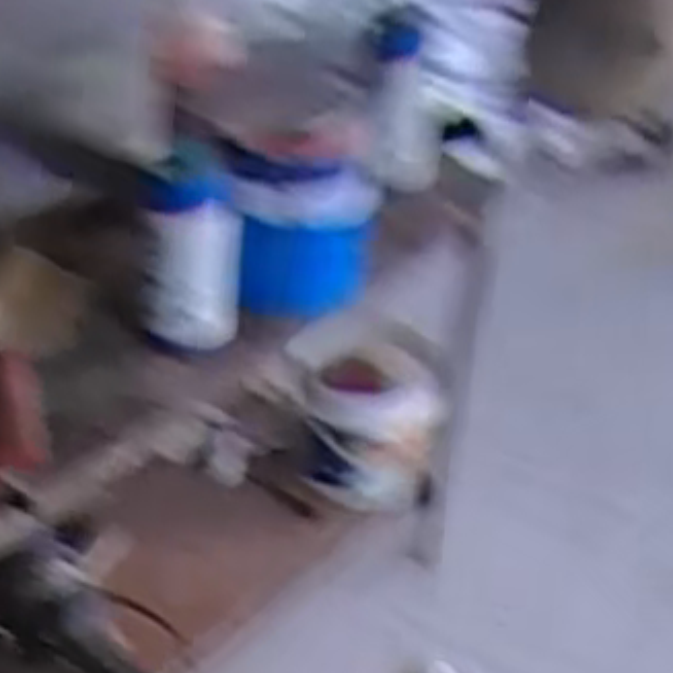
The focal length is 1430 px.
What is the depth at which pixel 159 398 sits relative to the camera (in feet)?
4.45

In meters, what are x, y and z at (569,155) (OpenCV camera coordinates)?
(0.454, -0.354, 2.926)

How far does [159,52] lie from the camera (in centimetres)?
150.2

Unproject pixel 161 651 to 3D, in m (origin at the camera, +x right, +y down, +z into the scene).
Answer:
(-0.205, 0.369, 1.643)

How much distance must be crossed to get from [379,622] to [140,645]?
1.175 feet

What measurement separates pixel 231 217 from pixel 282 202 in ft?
0.17

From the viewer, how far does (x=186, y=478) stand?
1.80m

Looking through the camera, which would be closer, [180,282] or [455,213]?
[180,282]

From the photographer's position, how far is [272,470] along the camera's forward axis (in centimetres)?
189.2

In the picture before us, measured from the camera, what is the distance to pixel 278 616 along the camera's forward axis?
1793mm

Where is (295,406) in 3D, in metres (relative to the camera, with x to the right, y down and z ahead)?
(-0.054, 0.090, 1.838)

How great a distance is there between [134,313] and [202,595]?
516 mm

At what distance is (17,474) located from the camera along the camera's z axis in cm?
121.9

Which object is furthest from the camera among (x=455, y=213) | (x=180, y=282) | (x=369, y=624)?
(x=369, y=624)

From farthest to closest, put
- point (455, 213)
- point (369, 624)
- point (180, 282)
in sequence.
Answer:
point (369, 624) > point (455, 213) > point (180, 282)

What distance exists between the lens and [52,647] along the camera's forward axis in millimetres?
1591

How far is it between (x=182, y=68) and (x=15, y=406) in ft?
1.35

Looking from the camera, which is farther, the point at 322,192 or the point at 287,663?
the point at 287,663

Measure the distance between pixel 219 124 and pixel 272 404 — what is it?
520 mm

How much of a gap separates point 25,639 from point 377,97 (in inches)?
28.46

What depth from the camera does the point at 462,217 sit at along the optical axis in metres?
1.66

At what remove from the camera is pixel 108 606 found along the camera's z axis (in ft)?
5.44

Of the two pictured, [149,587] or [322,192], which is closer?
[322,192]
